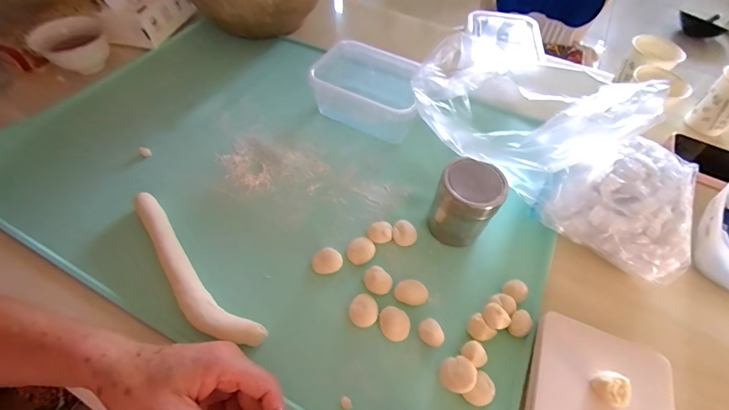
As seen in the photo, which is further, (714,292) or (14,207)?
(14,207)

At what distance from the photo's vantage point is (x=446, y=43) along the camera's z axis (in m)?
0.391

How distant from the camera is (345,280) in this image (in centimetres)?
36.7

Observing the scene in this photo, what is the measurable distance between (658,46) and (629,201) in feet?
1.150

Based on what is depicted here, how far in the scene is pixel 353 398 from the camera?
30.9 centimetres

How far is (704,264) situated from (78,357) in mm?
629

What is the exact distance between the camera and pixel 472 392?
0.979ft

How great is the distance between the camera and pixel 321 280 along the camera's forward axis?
1.207 ft

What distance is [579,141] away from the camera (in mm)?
285

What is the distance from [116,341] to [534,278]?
0.414m

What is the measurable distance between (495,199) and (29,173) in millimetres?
789

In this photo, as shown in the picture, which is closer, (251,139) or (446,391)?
(446,391)

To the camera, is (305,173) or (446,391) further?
(305,173)

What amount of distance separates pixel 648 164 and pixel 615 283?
0.144 m

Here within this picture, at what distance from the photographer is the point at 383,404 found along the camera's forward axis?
30.6 centimetres

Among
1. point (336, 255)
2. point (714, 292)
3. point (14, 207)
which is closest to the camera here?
point (336, 255)

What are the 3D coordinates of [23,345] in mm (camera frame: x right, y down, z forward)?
(-286, 118, 275)

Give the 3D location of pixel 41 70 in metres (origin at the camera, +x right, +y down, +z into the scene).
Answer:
(-0.600, -0.251, 0.610)

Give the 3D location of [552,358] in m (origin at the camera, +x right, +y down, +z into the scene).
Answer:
(0.173, 0.142, 0.303)

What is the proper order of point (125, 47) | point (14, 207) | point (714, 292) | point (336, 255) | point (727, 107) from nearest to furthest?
point (336, 255)
point (714, 292)
point (727, 107)
point (14, 207)
point (125, 47)

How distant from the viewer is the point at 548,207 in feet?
1.216

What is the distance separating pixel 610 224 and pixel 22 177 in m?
0.917

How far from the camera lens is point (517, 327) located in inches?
13.08
